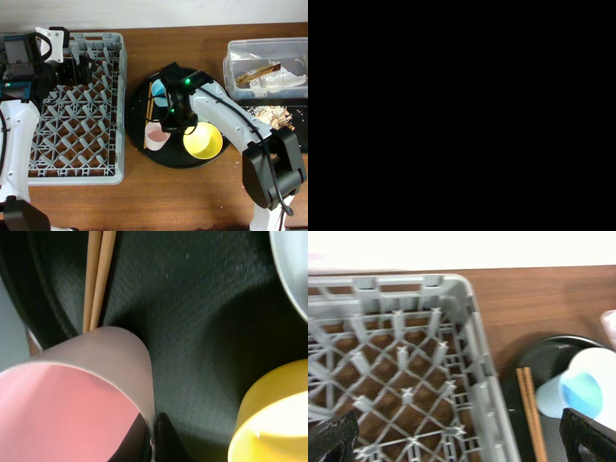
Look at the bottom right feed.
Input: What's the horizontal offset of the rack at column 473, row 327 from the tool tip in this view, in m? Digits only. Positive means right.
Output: +0.019
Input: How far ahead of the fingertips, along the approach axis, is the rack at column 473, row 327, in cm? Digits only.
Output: 21.3
